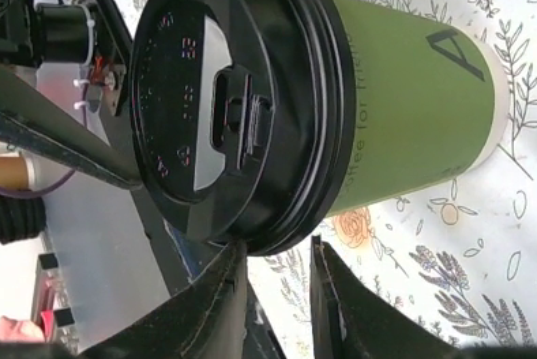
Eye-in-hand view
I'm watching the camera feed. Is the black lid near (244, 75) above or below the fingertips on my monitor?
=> Above.
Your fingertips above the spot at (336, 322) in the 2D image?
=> Yes.
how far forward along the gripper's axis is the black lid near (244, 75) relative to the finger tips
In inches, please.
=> Approx. 1.0 in.
